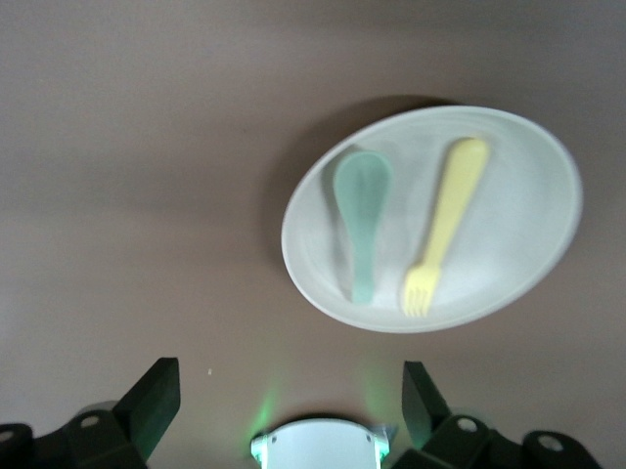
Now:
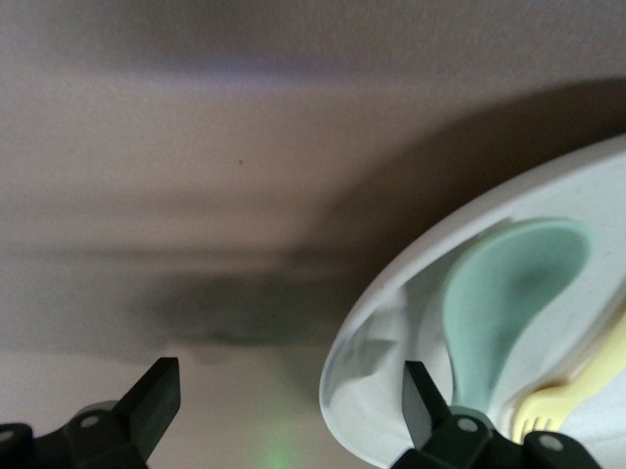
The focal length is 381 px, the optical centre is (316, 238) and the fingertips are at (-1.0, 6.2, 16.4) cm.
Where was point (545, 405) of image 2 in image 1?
[418, 276]
